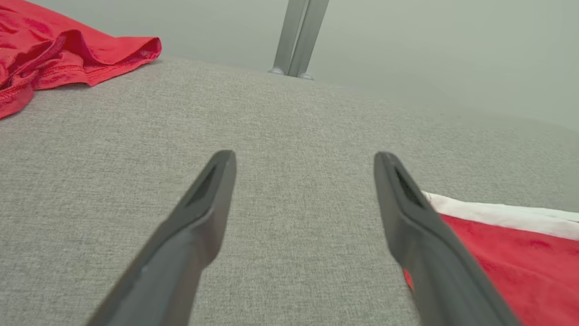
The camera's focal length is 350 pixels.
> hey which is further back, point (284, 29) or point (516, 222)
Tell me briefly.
Probably point (284, 29).
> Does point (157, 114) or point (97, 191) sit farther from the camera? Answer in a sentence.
Point (157, 114) is the more distant one.
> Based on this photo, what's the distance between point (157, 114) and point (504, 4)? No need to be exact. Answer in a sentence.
I'd say 0.77 m.
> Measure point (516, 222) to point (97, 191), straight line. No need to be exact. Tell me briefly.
Roughly 0.32 m.
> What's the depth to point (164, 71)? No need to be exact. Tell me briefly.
Depth: 0.36 m.
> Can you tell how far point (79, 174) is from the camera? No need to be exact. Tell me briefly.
Maybe 0.22 m.
